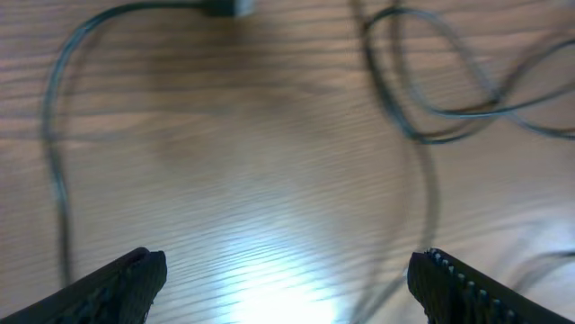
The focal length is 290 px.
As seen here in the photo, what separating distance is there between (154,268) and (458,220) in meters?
0.283

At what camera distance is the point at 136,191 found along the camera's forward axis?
0.220 metres

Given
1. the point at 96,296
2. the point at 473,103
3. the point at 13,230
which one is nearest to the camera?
the point at 96,296

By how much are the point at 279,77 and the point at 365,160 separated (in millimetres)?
105

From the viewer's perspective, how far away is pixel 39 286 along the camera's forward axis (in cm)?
20.6

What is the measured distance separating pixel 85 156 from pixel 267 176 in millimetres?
136

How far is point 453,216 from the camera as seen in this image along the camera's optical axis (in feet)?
0.933

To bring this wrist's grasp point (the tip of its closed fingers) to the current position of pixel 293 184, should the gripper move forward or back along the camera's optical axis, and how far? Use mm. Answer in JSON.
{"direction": "forward", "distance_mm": 153}

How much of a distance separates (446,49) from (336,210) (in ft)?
0.624

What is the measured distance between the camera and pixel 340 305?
0.846 ft

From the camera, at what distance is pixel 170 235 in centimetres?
22.6

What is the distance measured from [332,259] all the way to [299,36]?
195 mm

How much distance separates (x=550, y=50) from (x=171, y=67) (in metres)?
0.387

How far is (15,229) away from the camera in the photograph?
0.203m

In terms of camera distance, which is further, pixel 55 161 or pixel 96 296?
pixel 55 161

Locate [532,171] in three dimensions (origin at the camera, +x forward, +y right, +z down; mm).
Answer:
(307, 258, 10)

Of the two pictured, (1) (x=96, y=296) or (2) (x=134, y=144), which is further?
(2) (x=134, y=144)

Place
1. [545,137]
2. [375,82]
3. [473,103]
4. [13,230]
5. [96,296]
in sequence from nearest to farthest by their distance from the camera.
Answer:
[96,296] < [13,230] < [375,82] < [473,103] < [545,137]

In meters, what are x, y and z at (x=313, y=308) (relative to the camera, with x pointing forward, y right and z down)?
(0.252, 0.020, 0.126)

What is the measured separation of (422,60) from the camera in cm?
27.7

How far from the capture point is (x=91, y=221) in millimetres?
213

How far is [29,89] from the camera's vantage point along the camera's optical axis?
205 mm

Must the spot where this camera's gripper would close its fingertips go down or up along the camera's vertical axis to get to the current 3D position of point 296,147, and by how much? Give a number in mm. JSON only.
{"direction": "up", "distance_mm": 47}

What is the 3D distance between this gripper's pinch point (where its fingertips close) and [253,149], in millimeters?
155

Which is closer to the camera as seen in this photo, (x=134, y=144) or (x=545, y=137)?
(x=134, y=144)

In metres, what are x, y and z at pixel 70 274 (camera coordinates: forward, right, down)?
(0.210, -0.160, 0.082)

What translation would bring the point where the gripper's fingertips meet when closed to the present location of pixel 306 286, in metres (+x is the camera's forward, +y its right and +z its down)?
(0.155, 0.016, 0.073)
